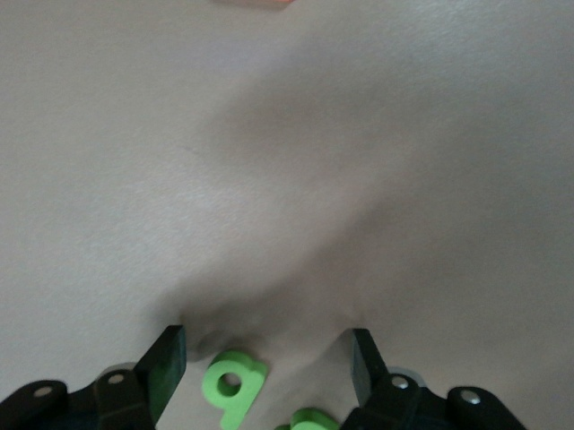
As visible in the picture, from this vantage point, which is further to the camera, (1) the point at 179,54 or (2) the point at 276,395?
(2) the point at 276,395

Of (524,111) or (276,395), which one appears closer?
(524,111)

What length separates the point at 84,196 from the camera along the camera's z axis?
144mm

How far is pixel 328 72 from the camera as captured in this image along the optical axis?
0.13 m

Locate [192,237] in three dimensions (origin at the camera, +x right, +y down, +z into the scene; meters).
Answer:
(-0.041, 0.008, 0.146)

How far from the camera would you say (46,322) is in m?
0.15

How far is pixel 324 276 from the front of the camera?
147 mm

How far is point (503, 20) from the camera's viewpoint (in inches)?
5.08

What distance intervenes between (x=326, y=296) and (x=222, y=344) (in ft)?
0.17

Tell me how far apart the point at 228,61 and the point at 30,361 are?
0.16 m

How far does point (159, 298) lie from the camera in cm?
15.1

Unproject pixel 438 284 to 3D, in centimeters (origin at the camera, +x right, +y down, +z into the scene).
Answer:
(6.2, 2.8, 14.6)

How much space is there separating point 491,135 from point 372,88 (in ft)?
0.17

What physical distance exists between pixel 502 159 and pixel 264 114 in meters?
0.10

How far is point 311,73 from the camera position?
0.13 m

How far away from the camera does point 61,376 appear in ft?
0.52

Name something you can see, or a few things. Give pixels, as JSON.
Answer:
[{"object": "orange-red scrap", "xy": [282, 0]}]
